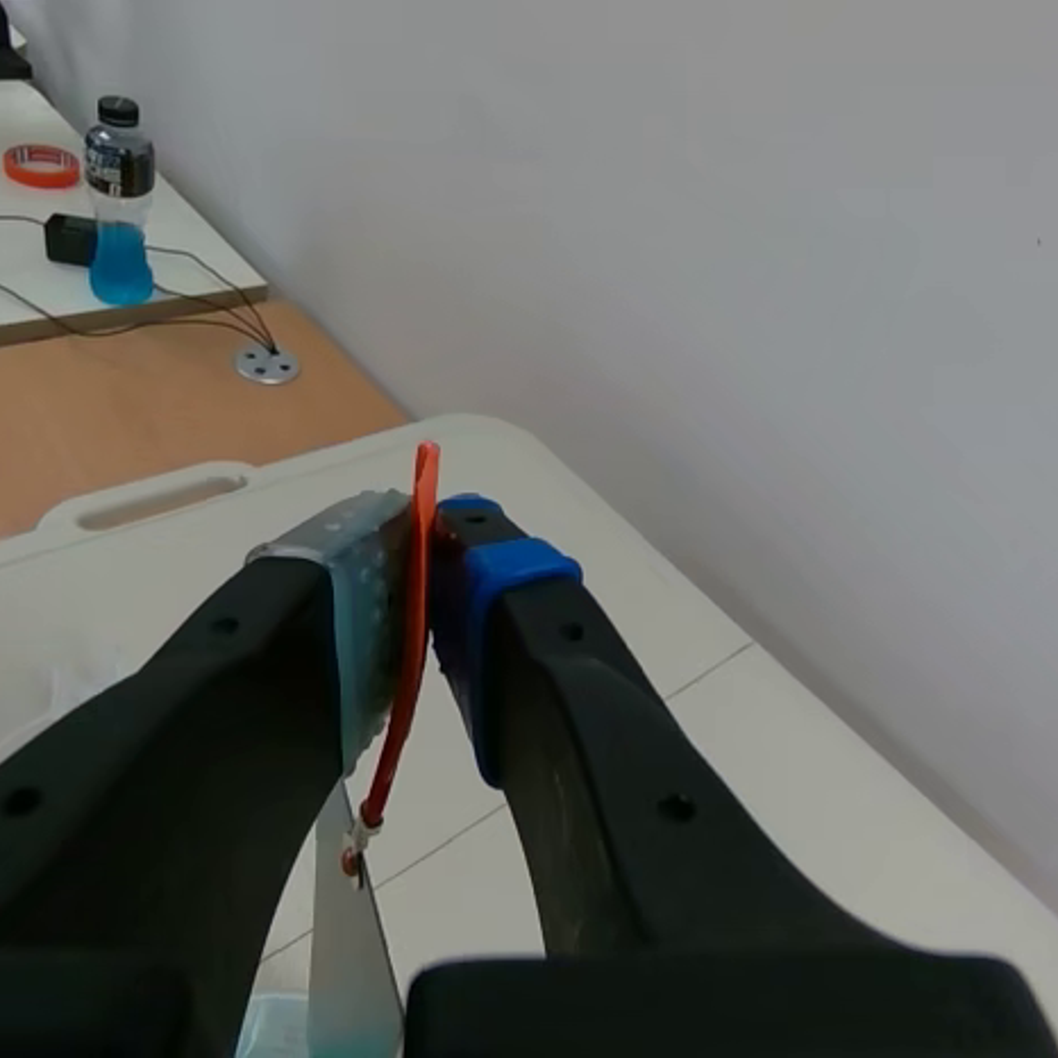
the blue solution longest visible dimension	90 mm
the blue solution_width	61 mm
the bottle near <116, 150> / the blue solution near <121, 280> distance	156 mm
